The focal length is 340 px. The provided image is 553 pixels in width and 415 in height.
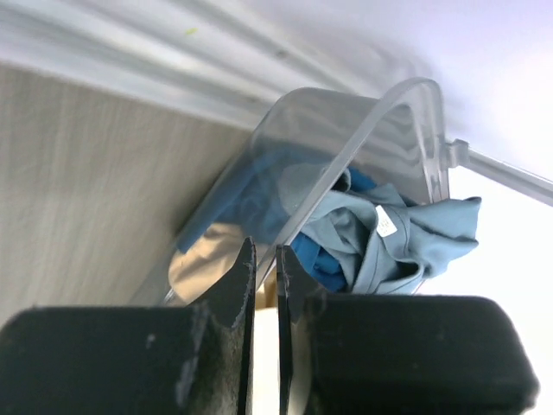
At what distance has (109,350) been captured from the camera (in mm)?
31

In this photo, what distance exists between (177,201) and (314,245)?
104 mm

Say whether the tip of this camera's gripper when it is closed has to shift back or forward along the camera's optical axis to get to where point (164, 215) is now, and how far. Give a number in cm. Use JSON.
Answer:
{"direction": "forward", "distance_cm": 6.3}

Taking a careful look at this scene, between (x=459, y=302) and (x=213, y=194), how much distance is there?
0.23m

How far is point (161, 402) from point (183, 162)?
0.615 ft

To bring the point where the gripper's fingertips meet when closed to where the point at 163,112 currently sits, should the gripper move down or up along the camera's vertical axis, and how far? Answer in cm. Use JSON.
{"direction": "up", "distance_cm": 7.0}

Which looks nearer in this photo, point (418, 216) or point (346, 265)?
point (346, 265)

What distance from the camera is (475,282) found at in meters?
0.56

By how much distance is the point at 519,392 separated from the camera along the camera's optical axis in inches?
1.15

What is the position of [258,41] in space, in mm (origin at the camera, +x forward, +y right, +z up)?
(206, -11, 103)

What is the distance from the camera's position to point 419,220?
305 mm

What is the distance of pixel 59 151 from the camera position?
153 mm

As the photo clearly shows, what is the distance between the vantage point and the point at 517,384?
1.17 inches

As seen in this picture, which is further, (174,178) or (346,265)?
(346,265)

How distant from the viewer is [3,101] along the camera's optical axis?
131 millimetres

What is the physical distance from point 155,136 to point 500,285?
0.57 metres

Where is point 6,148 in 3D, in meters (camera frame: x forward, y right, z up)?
(0.139, -0.112, 0.025)

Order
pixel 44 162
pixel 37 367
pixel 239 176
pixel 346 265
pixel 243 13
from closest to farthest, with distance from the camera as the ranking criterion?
pixel 37 367
pixel 44 162
pixel 243 13
pixel 239 176
pixel 346 265

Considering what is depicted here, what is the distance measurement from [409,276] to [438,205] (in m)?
0.07

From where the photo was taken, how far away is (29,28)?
12.9 cm

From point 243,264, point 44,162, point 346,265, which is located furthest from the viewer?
point 346,265

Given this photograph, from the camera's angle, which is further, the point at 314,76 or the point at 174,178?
the point at 314,76

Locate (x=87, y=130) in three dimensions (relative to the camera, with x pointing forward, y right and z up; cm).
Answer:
(15.7, -8.8, 3.7)

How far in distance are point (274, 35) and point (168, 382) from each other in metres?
0.22

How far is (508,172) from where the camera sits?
0.51 m

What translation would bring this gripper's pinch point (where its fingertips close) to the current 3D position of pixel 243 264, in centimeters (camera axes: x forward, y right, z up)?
(-3.3, -0.8, 0.0)

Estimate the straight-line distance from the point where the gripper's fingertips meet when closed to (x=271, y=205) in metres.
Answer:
0.09
